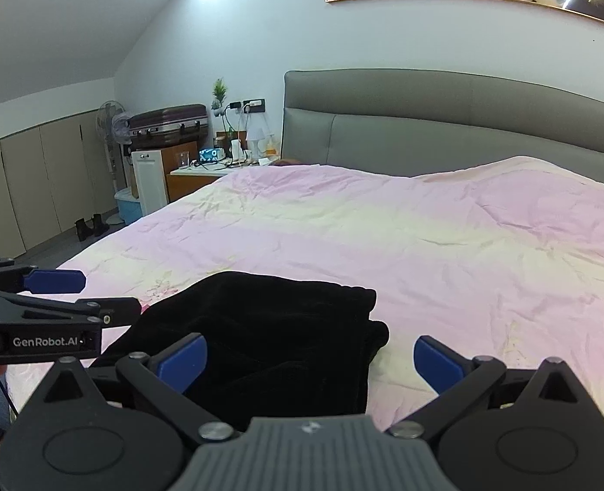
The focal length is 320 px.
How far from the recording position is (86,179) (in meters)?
2.523

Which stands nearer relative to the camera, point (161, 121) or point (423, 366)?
point (423, 366)

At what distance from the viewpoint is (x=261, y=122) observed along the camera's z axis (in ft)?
6.145

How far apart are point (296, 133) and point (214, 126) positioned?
30.39 inches

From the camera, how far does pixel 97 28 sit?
169.4 cm

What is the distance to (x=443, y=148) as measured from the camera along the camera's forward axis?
1194mm

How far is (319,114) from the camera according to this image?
1.513m

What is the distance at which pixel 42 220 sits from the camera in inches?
87.87

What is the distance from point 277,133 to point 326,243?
4.157ft

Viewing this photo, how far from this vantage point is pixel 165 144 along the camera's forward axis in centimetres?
185.2

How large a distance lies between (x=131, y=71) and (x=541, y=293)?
319.0cm

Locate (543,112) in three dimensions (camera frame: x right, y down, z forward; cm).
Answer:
(96.4, -55.5, 94.3)

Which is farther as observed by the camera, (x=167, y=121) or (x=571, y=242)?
(x=167, y=121)

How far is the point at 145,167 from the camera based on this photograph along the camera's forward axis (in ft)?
6.370

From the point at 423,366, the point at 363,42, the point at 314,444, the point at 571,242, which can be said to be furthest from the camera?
the point at 363,42

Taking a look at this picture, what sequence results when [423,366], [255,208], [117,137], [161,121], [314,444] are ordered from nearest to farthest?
[314,444], [423,366], [255,208], [161,121], [117,137]

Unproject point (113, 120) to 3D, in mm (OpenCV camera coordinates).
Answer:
(-1609, -1078, 2252)

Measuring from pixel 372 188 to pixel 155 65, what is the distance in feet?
7.267

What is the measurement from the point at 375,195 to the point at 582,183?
2.573ft

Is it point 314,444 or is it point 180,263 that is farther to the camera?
point 180,263

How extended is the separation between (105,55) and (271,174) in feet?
7.654

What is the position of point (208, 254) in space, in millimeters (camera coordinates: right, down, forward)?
(-224, 20, 746)

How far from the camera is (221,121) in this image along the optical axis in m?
2.017
